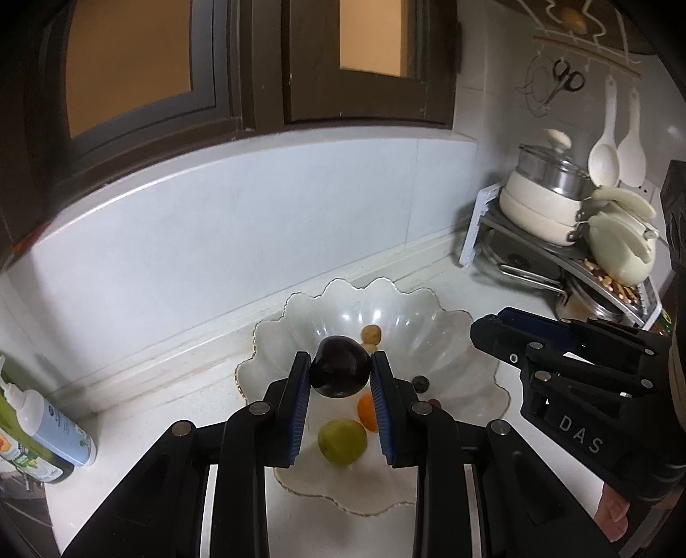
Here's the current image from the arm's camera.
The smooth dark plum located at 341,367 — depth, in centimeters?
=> That's 11.0 cm.
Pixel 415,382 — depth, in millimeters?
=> It's about 289 mm away.
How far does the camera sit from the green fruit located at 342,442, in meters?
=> Roughly 0.210 m.
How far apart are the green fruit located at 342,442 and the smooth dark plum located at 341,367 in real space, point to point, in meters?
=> Around 0.144 m.
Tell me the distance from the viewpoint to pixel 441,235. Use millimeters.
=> It's about 499 mm away.
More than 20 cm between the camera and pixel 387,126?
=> yep
